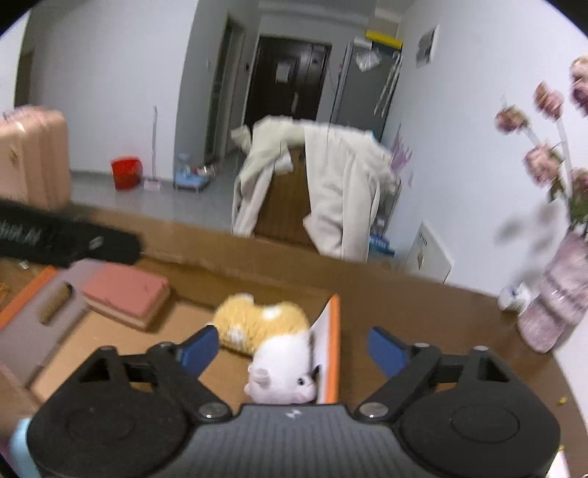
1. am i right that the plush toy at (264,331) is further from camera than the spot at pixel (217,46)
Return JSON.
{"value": false}
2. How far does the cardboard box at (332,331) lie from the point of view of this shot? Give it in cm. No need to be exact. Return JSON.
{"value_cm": 26}
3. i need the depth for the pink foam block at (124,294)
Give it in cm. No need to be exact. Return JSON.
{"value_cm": 28}
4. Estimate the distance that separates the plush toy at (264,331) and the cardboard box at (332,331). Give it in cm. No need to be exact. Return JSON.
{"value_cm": 7}
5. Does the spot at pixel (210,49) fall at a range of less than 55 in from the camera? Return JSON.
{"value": false}
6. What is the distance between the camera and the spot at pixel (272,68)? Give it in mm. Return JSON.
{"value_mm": 3514}
